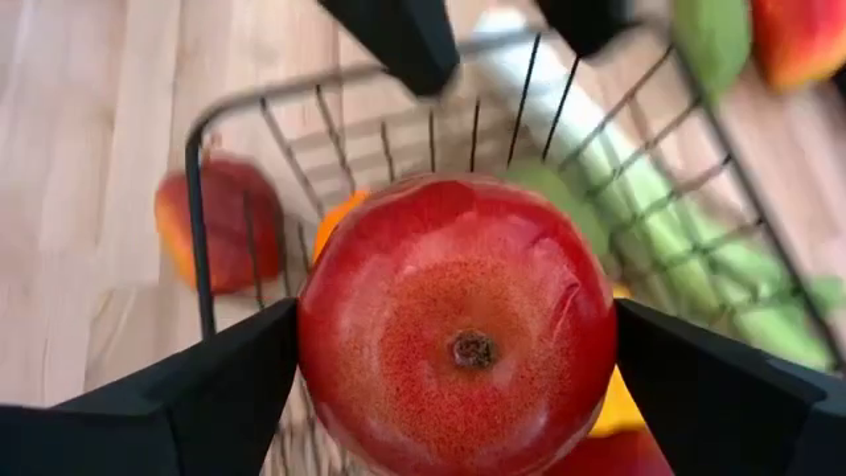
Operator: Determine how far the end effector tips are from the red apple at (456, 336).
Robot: 3.4 centimeters, roughly.
